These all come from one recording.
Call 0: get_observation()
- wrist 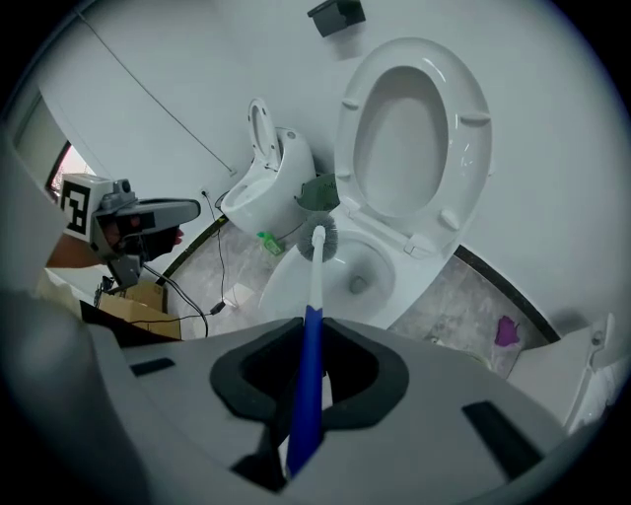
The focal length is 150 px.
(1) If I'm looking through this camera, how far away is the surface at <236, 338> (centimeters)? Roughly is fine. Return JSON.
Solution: {"estimate_cm": 7}
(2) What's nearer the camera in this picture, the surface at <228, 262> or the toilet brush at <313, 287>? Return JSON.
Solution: {"estimate": "toilet brush at <313, 287>"}
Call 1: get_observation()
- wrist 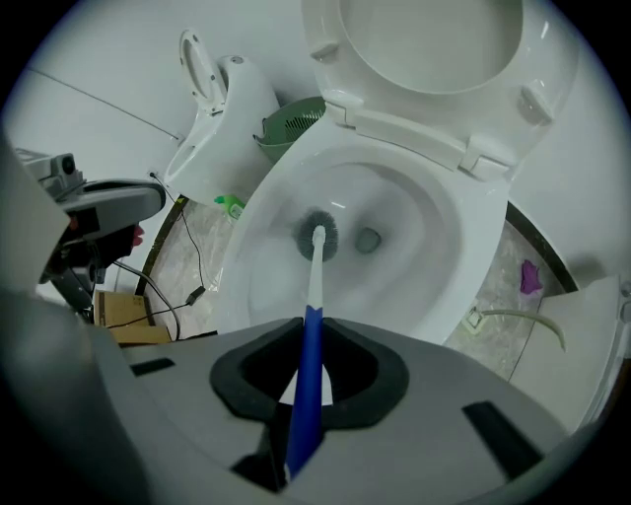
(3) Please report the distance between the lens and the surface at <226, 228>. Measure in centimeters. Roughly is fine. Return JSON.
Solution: {"estimate_cm": 81}
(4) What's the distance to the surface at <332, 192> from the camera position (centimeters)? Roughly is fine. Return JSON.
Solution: {"estimate_cm": 33}
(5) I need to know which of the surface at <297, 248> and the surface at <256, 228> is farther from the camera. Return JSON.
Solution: {"estimate": "surface at <297, 248>"}
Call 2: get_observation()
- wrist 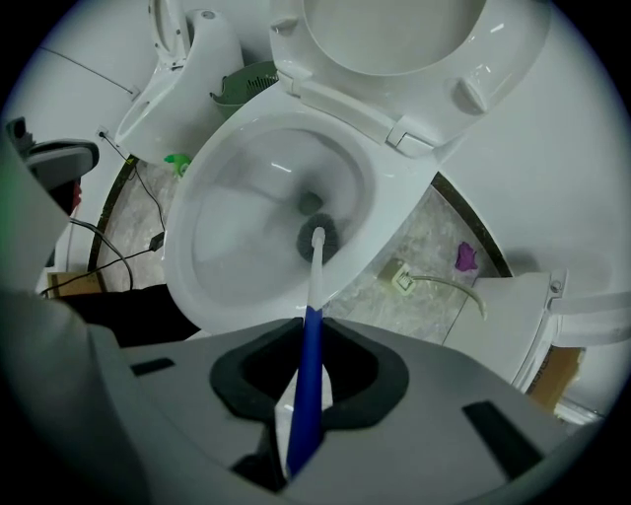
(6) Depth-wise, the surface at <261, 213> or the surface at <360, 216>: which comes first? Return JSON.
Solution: {"estimate": "surface at <360, 216>"}
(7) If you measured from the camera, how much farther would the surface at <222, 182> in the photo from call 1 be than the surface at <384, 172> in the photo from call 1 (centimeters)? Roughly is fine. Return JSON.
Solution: {"estimate_cm": 29}
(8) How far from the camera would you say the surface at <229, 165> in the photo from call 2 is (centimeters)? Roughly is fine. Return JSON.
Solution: {"estimate_cm": 25}
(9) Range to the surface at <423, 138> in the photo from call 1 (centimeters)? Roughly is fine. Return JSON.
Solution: {"estimate_cm": 16}
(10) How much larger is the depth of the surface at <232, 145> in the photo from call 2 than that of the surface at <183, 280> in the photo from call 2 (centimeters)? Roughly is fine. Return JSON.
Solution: {"estimate_cm": 3}
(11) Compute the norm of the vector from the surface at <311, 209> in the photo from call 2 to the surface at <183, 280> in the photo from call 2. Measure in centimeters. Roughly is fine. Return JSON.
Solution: {"estimate_cm": 38}
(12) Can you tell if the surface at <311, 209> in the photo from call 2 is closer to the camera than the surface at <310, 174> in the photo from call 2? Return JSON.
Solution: {"estimate": false}
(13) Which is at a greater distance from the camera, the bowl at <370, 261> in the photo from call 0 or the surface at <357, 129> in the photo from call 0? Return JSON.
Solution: {"estimate": "bowl at <370, 261> in the photo from call 0"}
